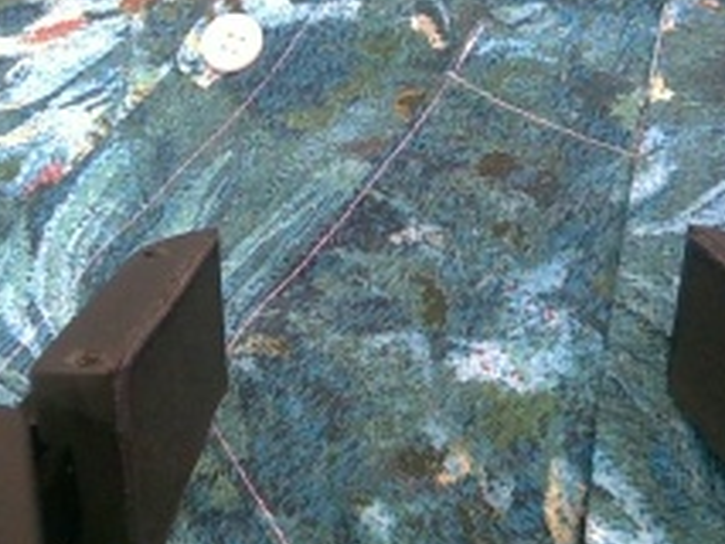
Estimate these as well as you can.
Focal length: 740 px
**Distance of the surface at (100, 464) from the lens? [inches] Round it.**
3in

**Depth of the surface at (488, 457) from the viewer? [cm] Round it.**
10cm

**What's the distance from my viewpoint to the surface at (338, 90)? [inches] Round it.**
6in

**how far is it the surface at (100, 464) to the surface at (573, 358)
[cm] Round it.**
7cm

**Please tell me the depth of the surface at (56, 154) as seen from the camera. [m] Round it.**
0.15m

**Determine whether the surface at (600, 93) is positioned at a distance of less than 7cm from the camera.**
no

